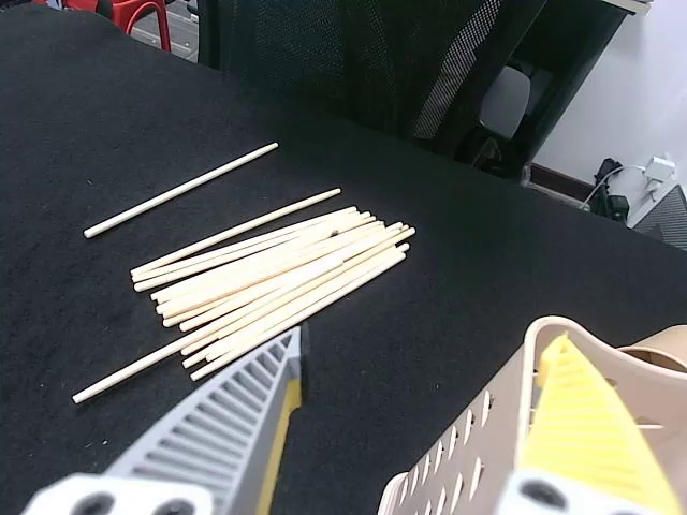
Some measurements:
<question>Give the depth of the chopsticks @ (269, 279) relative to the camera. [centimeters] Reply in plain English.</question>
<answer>The depth of the chopsticks @ (269, 279) is 37.8 cm.</answer>
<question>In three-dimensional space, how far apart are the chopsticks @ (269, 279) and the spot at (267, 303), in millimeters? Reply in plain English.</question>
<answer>The straight-line distance between the chopsticks @ (269, 279) and the spot at (267, 303) is 23 mm.</answer>
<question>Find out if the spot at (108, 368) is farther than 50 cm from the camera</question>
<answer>no</answer>
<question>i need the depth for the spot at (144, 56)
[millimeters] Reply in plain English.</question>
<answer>The range from the camera to the spot at (144, 56) is 567 mm.</answer>
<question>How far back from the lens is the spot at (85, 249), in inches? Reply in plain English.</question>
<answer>From where the picture was taken, the spot at (85, 249) is about 14.4 in away.</answer>
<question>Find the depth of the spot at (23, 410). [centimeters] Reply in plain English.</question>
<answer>The range from the camera to the spot at (23, 410) is 27.8 cm.</answer>
